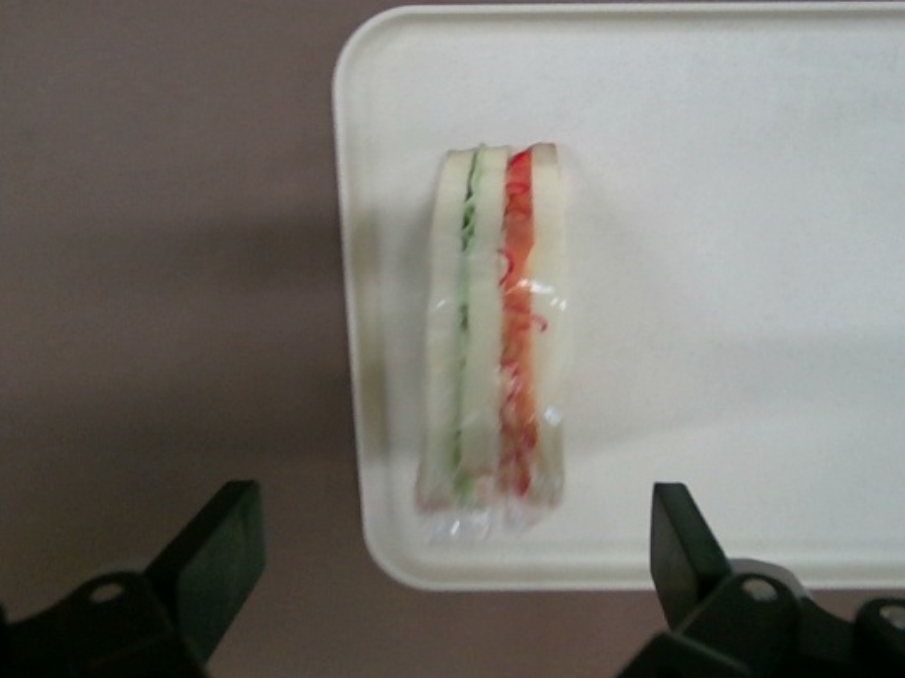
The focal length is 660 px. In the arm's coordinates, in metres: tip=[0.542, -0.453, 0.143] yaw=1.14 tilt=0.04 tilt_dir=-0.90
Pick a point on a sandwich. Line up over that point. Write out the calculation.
Sandwich: at (492, 332)
Going straight down, the gripper lands at: (476, 409)
Error right in the picture ≈ 0.005 m
Error up in the picture ≈ 0.021 m
Picture right, in the arm's axes = (cos(yaw), sin(yaw)) = (cos(1.14), sin(1.14)) = (0.418, 0.909)
Picture up, in the arm's axes = (-sin(yaw), cos(yaw)) = (-0.909, 0.418)
Move = error right × picture right + error up × picture up = 0.005 × (0.418, 0.909) + 0.021 × (-0.909, 0.418) = (-0.017, 0.013) m
New position = tip + move = (0.542, -0.453) + (-0.017, 0.013) = (0.525, -0.440) m
Distance to move = √((-0.017)² + 0.013²) = 0.021 m
Lined up already (within 0.02 m)? 0.021 ≥ 0.02, so no
